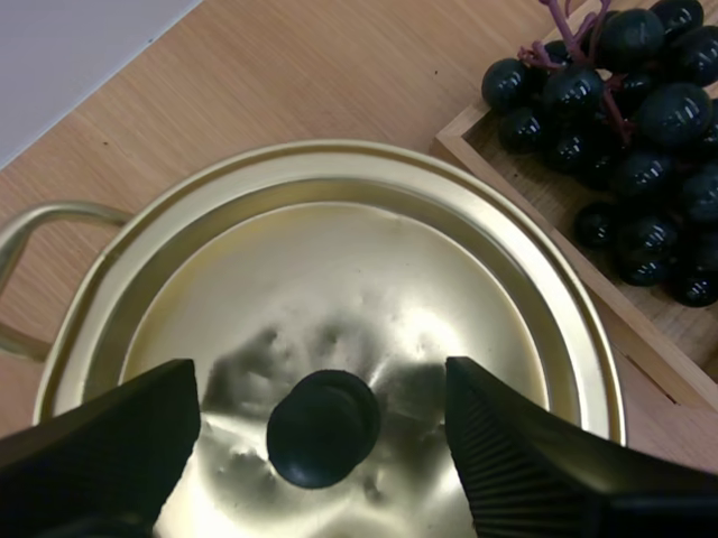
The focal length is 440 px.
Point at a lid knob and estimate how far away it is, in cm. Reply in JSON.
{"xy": [323, 428], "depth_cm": 10.3}
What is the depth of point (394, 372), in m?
0.129
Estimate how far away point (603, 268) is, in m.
0.194
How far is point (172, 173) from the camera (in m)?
0.224
